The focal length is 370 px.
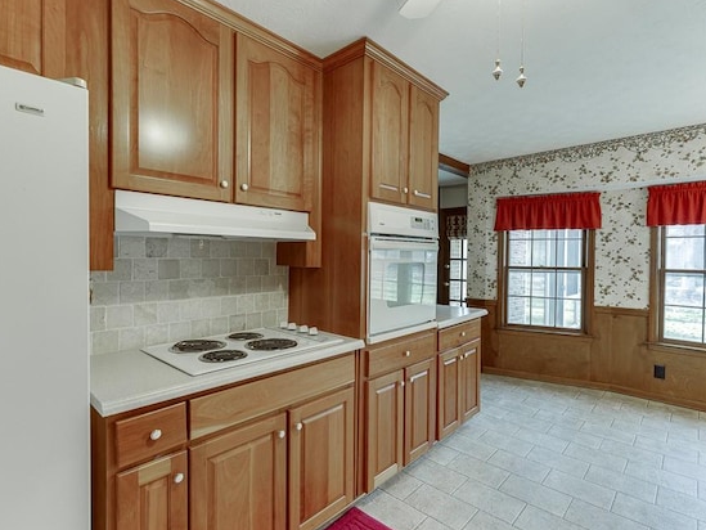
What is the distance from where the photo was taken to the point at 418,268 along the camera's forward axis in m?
2.35

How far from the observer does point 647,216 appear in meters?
3.51

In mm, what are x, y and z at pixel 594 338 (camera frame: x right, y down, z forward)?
(2529, 771, 3846)

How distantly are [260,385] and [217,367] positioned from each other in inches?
7.4

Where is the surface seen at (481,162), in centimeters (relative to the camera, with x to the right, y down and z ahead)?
(156, -124, 445)

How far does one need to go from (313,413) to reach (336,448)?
0.88ft

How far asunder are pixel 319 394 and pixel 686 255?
381 cm

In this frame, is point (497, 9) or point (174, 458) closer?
point (174, 458)

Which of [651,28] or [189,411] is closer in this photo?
[189,411]

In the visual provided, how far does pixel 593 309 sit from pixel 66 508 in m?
4.37

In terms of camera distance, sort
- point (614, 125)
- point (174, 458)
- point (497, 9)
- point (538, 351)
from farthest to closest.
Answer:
point (538, 351)
point (614, 125)
point (497, 9)
point (174, 458)

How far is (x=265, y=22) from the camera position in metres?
1.77

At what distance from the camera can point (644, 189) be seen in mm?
3548

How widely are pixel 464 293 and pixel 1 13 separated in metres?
5.01

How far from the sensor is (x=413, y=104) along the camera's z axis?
2317 millimetres

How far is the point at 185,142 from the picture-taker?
1584 millimetres

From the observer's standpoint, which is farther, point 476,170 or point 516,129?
point 476,170

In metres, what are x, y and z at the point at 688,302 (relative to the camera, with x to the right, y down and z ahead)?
(3.18, 0.36, 3.47)

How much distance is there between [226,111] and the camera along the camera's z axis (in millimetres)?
1714

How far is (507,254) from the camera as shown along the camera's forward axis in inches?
173

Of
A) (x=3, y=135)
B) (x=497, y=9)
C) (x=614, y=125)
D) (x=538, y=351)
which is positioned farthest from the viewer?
(x=538, y=351)

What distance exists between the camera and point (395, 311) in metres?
2.18

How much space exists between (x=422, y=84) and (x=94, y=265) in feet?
6.82
